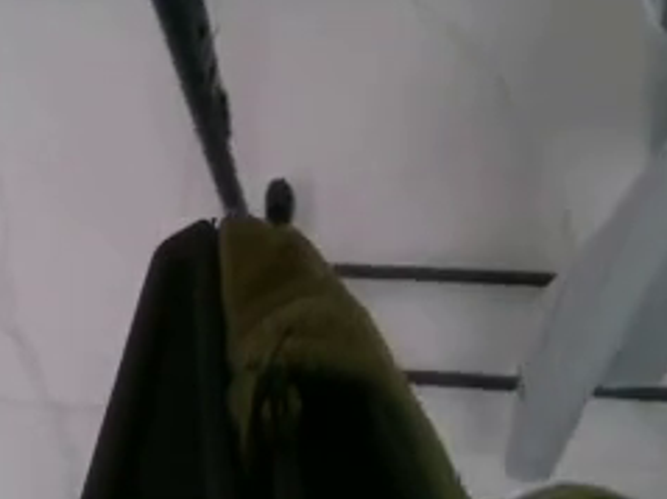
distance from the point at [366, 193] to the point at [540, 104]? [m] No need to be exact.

0.3 metres

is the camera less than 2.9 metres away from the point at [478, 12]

yes

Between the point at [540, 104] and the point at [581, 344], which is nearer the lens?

the point at [581, 344]

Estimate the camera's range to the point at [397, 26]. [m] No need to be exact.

1.4 metres

